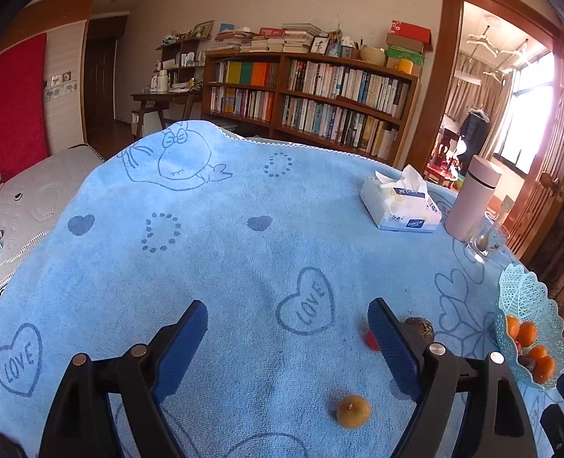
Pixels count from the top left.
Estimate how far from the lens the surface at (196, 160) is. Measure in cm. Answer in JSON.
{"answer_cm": 36.2}
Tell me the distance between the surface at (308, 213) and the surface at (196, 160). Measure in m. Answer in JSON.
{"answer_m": 0.204}
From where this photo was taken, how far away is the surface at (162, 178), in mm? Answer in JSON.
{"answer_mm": 299}
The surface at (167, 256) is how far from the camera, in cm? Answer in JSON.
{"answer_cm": 23.0}
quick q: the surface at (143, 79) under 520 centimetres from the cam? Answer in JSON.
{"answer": true}
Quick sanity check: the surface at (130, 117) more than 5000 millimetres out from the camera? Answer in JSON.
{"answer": false}
